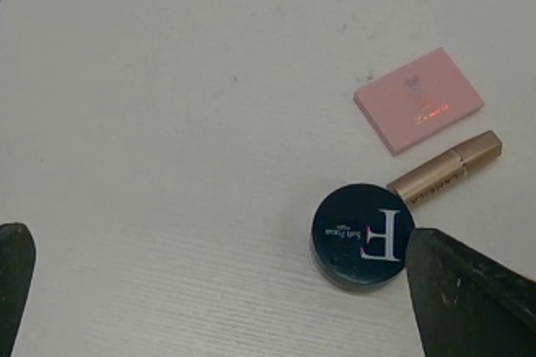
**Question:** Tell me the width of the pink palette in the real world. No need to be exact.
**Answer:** 52 mm

